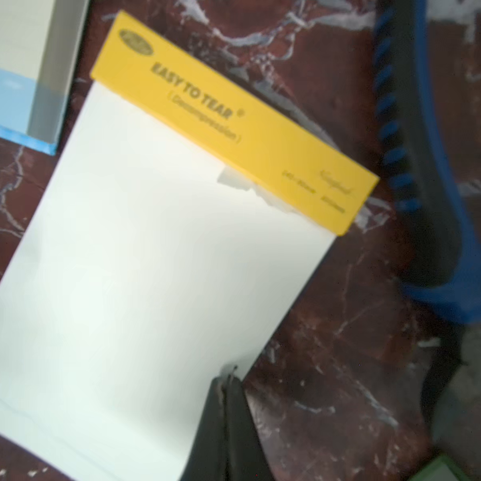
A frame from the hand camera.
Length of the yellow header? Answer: 9.1 cm
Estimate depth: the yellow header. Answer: 8.3 cm
